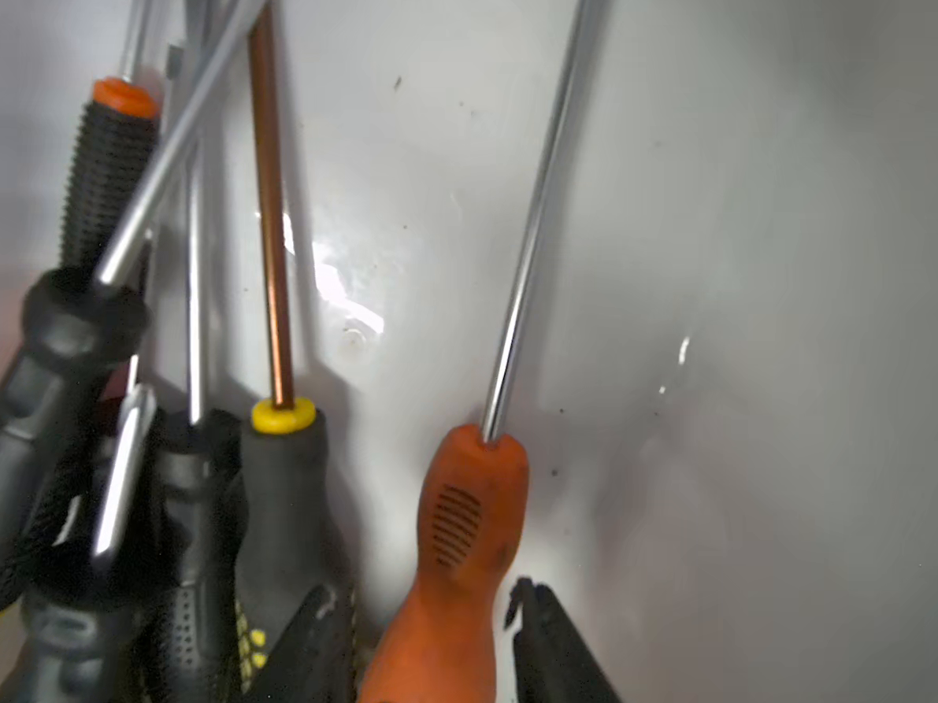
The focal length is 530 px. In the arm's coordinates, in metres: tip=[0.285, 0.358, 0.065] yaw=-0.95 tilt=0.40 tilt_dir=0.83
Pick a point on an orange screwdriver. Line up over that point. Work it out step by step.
Orange screwdriver: at (472, 516)
Spot straight below the gripper: (432, 577)
Error right in the picture ≈ 0.008 m
Error up in the picture ≈ 0.014 m
Picture right, in the arm's axes = (cos(yaw), sin(yaw)) = (cos(-0.95), sin(-0.95)) = (0.582, -0.813)
Picture up, in the arm's axes = (-sin(yaw), cos(yaw)) = (0.813, 0.582)
Move = error right * picture right + error up * picture up = 0.008 * (0.582, -0.813) + 0.014 * (0.813, 0.582) = (0.016, 0.002) m
Target = tip + move = (0.285, 0.358) + (0.016, 0.002) = (0.301, 0.360) m
Length of the move = sqrt(0.016^2 + 0.002^2) = 0.016 m
Lined up to begin with (within 0.02 m)? 0.016 < 0.02, so yes
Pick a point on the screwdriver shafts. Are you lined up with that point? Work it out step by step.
Screwdriver shafts: at (201, 90)
Spot straight below the gripper: (432, 577)
Error right in the picture ≈ -0.040 m
Error up in the picture ≈ 0.089 m
Picture right, in the arm's axes = (cos(yaw), sin(yaw)) = (cos(-0.95), sin(-0.95)) = (0.582, -0.813)
Picture up, in the arm's axes = (-sin(yaw), cos(yaw)) = (0.813, 0.582)
Move = error right * picture right + error up * picture up = -0.040 * (0.582, -0.813) + 0.089 * (0.813, 0.582) = (0.049, 0.084) m
Target = tip + move = (0.285, 0.358) + (0.049, 0.084) = (0.334, 0.442) m
Length of the move = sqrt(0.049^2 + 0.084^2) = 0.097 m
Lined up (within 0.02 m)? 0.097 >= 0.02, so no
